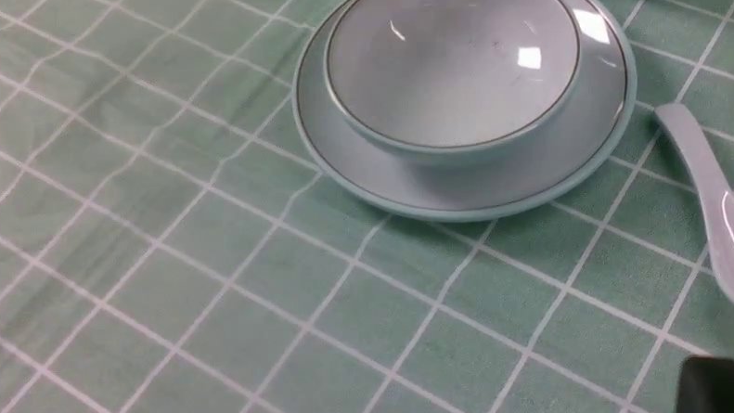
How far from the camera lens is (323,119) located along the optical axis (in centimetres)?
45.1

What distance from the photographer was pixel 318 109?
45.5 centimetres

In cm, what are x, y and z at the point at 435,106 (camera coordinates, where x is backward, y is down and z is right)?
(-40.8, -4.9, 3.3)

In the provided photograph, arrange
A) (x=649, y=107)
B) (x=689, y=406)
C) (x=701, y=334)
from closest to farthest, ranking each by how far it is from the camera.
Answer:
(x=689, y=406), (x=701, y=334), (x=649, y=107)

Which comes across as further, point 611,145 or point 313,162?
point 313,162

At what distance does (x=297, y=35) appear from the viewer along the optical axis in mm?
508

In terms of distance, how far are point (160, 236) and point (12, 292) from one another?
0.074m

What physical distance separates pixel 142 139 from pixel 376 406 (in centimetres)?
20.9

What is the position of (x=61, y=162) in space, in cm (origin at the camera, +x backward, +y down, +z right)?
(-48.4, -2.4, -16.5)

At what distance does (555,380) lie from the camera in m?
0.363

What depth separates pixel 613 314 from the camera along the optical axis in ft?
1.232

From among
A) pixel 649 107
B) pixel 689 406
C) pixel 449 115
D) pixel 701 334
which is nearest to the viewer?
pixel 689 406

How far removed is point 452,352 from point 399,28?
0.170 meters

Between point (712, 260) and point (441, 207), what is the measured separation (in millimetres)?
127

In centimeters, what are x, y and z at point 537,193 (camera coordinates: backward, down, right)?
(-39.8, -0.6, 8.2)

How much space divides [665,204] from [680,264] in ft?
0.113

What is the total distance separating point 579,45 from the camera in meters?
0.398

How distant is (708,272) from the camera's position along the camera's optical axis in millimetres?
379

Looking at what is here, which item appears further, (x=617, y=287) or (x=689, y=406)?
(x=617, y=287)

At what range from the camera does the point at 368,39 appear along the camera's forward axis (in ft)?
1.409

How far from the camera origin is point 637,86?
0.445 metres

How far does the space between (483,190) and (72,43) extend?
283mm

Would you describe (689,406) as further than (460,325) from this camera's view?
No
